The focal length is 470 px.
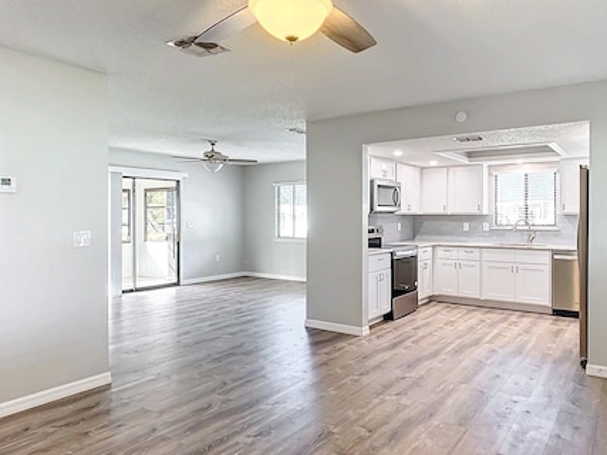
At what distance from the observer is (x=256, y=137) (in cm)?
674

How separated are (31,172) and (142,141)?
12.8ft

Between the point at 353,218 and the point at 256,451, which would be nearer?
the point at 256,451

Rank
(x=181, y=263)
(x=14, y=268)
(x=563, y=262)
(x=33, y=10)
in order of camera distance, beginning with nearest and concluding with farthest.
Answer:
1. (x=33, y=10)
2. (x=14, y=268)
3. (x=563, y=262)
4. (x=181, y=263)

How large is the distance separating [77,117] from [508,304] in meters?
5.54

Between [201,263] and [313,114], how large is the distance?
5317 mm

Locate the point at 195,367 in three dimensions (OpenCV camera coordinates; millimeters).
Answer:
(-932, 1218, 4239)

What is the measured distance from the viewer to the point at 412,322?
5701mm

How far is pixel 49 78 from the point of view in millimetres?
3473

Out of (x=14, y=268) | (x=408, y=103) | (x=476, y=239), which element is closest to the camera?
(x=14, y=268)

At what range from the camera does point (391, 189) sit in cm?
637

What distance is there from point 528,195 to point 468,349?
10.6 ft

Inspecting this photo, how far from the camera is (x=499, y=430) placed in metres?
2.87

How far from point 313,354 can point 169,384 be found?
1337mm

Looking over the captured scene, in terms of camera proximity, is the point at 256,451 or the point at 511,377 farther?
the point at 511,377

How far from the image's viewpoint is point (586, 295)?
12.7ft

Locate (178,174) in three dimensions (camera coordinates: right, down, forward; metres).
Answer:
(-2.36, -1.03, 9.09)

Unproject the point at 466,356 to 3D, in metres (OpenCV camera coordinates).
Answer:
(1.53, 1.20, 4.31)

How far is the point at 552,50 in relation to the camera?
9.86 ft

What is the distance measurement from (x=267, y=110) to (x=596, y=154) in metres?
3.20

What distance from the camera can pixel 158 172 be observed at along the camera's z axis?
876cm

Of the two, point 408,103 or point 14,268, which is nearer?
point 14,268

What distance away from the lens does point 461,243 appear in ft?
22.0
